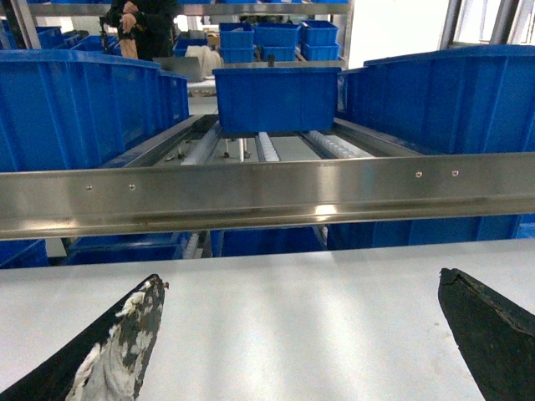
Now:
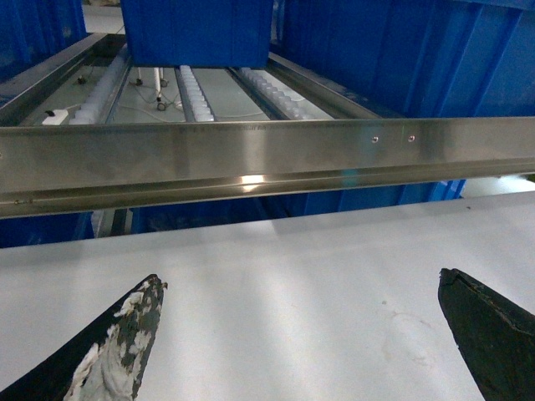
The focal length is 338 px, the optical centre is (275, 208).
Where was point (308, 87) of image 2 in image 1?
[366, 141]
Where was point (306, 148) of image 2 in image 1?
[356, 182]
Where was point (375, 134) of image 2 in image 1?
[419, 170]
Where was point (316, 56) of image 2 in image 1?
[374, 117]
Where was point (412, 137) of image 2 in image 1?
[456, 172]
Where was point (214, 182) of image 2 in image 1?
[280, 211]
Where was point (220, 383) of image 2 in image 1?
[277, 372]
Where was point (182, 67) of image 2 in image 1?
[260, 133]
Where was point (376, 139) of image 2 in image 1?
[420, 174]
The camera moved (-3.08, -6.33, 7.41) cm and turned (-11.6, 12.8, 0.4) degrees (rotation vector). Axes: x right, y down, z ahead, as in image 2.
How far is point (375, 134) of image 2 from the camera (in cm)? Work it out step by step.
Same point in image 1: (419, 170)
Lens distortion: small
Corrected for the turn = (419, 170) rotated by (11.6, -12.8, -0.4) degrees = (340, 102)
Parallax in x = 340 - 375 = -35 px
Pixels from centre = 340 - 275 = 65 px
Depth = (focal length * move right - pixels from centre * move ahead) / parallax = (338 * (-3.08) - 65 * 7.41) / (-35) = (-1041.04 - 481.65) / (-35) = -1522.69 / (-35) = 43.5 cm
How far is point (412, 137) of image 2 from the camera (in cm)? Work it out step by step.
Same point in image 1: (456, 172)
Lens distortion: small
Corrected for the turn = (456, 172) rotated by (11.6, -12.8, -0.4) degrees = (372, 106)
Parallax in x = 372 - 412 = -40 px
Pixels from centre = 372 - 275 = 97 px
Depth = (focal length * move right - pixels from centre * move ahead) / parallax = (338 * (-3.08) - 97 * 7.41) / (-40) = (-1041.04 - 718.77) / (-40) = -1759.81 / (-40) = 44.0 cm
